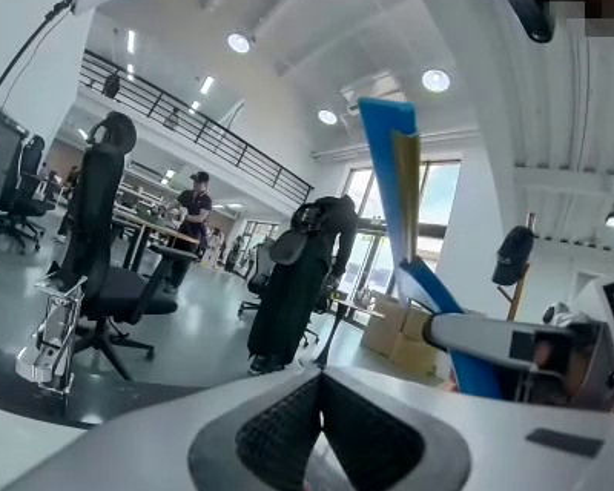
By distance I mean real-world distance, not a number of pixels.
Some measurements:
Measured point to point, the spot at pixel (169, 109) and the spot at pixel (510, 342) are 6.77 m apart.
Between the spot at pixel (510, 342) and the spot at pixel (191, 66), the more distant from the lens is the spot at pixel (191, 66).
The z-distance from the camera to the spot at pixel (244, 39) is 3.90 m.
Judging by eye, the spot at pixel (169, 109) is 4.81 m from the camera.
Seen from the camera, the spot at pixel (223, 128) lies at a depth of 5.38 m.
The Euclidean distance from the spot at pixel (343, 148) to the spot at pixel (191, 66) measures 4.48 m.
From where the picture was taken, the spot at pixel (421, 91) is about 4.24 m away.
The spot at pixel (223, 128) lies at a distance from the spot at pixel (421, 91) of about 4.76 m.
